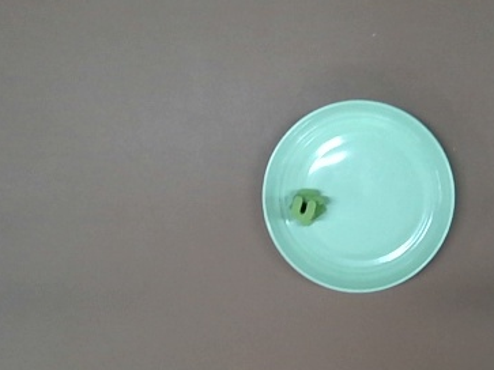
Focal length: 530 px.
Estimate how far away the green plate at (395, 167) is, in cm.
55.2
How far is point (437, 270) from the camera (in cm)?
57.6
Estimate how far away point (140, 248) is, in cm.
61.6
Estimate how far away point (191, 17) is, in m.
0.559
